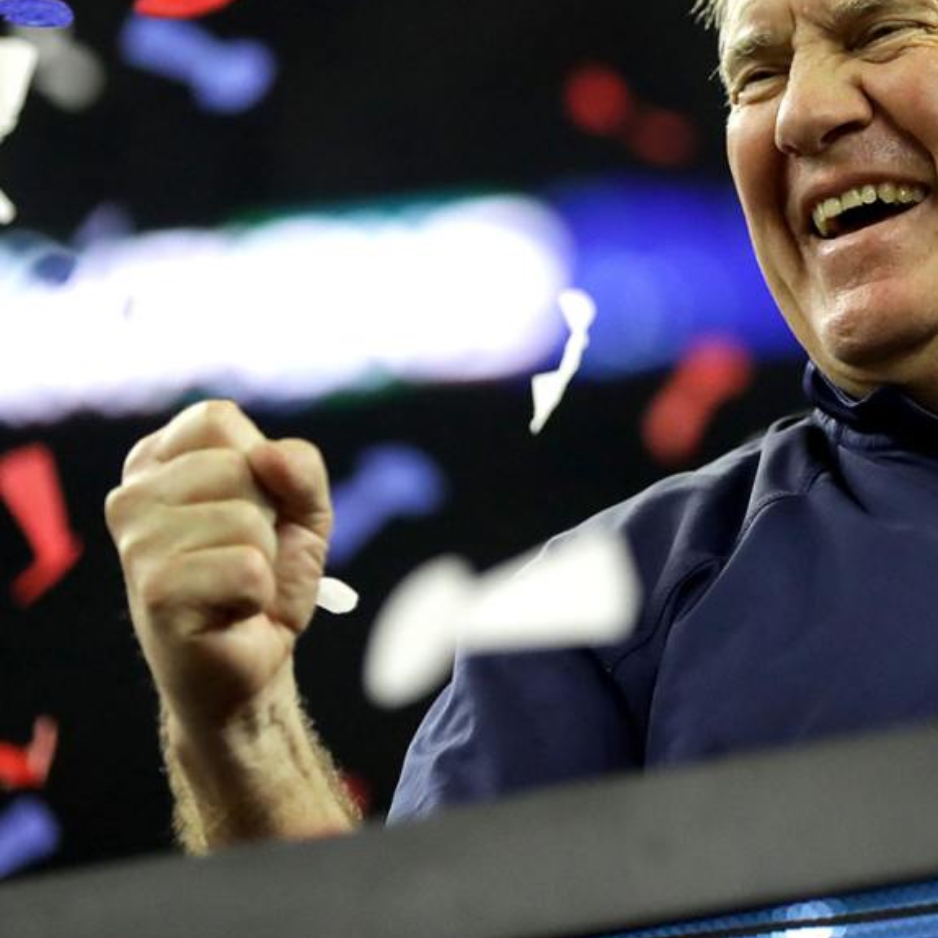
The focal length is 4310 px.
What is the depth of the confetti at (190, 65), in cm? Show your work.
Opposite edges: (119, 40), (271, 88)
Real size ≈ 15.8 cm
Size in the image = √((271 − 119)² + (88 − 40)²) = 159 px
Depth = focal length × real size / size in the image = 4310 × 15.8 / 159 = 428.3 cm
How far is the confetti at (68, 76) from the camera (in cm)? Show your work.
Opposite edges: (21, 33), (100, 96)
Real size ≈ 10.1 cm
Size in the image = √((100 − 21)² + (96 − 33)²) = 101 px
Depth = focal length × real size / size in the image = 4310 × 10.1 / 101 = 431.0 cm
